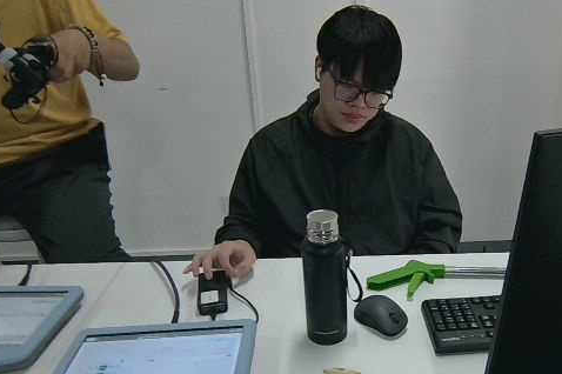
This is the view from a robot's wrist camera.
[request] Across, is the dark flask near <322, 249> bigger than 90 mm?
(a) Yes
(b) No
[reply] (b) No
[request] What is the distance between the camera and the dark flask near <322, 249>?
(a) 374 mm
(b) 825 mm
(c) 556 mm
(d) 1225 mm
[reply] (b) 825 mm
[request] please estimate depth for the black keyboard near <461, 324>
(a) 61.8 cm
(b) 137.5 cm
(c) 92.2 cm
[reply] (c) 92.2 cm
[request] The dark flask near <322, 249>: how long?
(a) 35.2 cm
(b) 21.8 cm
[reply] (b) 21.8 cm
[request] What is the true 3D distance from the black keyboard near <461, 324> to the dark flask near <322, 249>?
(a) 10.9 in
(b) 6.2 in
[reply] (a) 10.9 in
